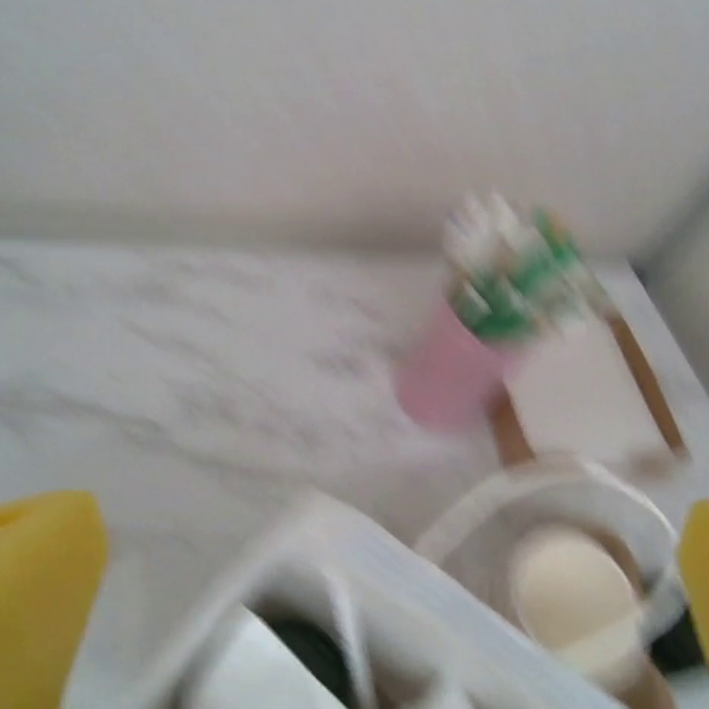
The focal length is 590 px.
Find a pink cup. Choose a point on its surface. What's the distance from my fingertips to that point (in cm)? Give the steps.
Where the fingertips would meet: at (392, 528), depth ≈ 9.5 cm
Pink cup: at (447, 381), depth ≈ 58.3 cm
Ahead = object depth - fingertip depth = 58.3 - 9.5 = 48.8 cm
Right of the fingertips ≈ 5.9 cm
Down from the fingertips ≈ 0.8 cm
Distance = √(ahead² + right² + down²) = √(48.8² + 5.9² + 0.8²) = 49.2 cm
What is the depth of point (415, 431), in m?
0.64
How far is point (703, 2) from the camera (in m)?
0.62
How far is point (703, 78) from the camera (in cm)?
70.2
